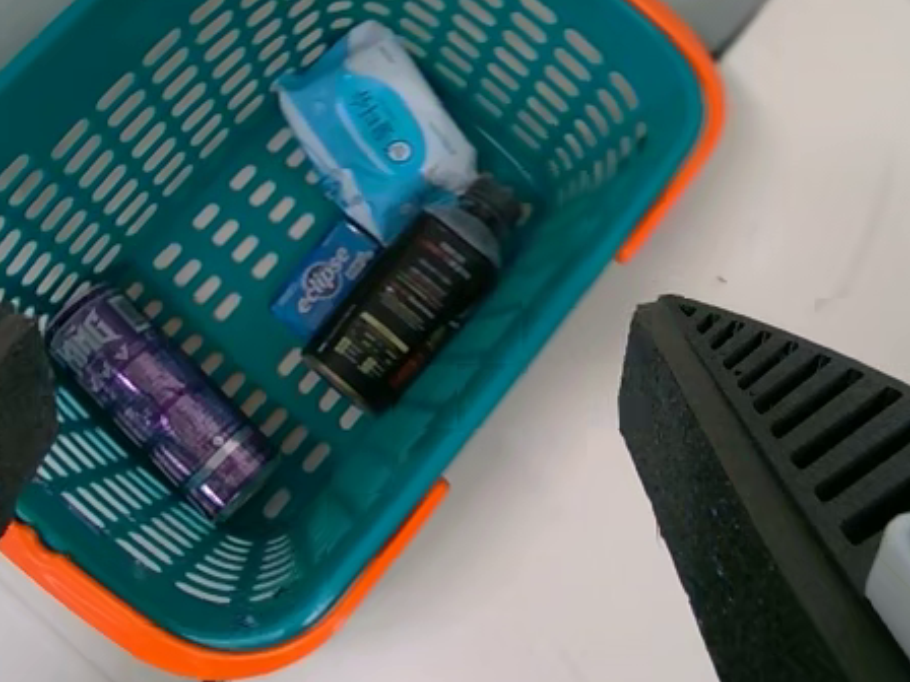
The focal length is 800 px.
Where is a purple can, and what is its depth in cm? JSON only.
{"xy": [159, 396], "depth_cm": 45.4}
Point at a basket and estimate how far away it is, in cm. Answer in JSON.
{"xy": [128, 153], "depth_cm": 45.1}
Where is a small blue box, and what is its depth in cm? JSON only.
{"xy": [344, 254], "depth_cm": 52.0}
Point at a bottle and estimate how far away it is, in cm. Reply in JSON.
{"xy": [425, 285], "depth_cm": 47.6}
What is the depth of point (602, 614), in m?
0.371
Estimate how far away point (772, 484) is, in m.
0.079
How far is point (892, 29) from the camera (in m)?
0.460
